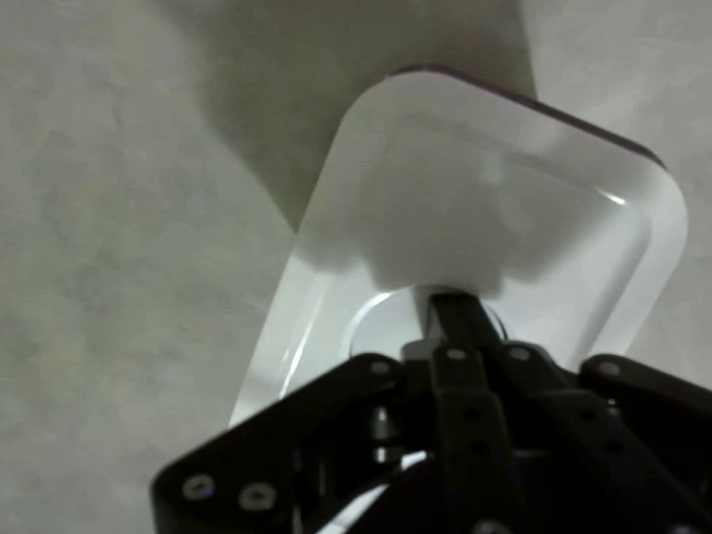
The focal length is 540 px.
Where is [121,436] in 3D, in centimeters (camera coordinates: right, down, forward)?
(-18.5, 13.4, 43.1)

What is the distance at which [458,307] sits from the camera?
15.8 cm

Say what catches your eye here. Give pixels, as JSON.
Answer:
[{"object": "button", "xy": [386, 323]}, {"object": "lid", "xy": [472, 200]}]

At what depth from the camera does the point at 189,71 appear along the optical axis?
31.3cm

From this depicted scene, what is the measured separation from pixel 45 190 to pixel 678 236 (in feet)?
1.163

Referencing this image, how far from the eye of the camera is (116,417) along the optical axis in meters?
0.424

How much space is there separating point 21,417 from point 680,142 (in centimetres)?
50.0

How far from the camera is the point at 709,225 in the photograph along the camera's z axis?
12.37 inches

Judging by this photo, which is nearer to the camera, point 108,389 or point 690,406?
point 690,406

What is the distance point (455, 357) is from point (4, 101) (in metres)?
0.337

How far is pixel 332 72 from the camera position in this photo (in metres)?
0.303

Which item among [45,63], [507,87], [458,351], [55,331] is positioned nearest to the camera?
[458,351]

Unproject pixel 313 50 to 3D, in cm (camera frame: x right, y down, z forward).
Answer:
(-2.3, -11.9, 30.0)

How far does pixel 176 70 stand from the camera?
0.314 m

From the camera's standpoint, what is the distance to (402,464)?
4.91 inches

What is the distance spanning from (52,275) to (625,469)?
389mm

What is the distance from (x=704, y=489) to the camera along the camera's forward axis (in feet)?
0.337

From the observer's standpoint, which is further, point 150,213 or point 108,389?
point 108,389
